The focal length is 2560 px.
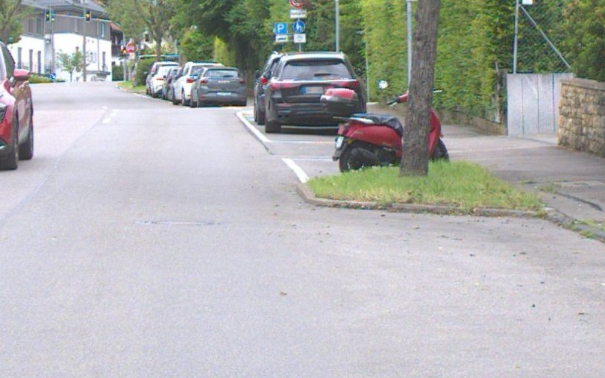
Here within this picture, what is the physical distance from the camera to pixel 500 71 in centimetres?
4392

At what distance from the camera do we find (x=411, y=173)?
96.7 feet

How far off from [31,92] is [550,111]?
12.2 metres

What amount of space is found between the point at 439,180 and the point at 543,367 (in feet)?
48.0

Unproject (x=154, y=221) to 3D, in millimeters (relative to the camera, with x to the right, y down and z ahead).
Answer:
(-1352, 298, 23300)

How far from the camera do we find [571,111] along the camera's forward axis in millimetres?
41906

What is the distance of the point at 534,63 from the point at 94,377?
30.4 m

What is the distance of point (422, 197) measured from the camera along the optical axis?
2581 cm

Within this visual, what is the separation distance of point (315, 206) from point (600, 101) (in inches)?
357

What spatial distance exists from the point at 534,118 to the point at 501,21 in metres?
1.83

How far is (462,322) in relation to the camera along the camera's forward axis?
589 inches

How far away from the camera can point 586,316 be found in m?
15.5

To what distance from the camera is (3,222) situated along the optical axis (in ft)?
75.0

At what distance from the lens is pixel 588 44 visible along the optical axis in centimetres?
3585

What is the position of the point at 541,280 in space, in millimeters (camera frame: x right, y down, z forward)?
(1651, 629, 17831)

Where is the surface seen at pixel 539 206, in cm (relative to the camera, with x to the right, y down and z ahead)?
(230, 17, 2492)

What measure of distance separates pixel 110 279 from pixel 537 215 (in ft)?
26.6

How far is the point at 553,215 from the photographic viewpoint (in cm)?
2453
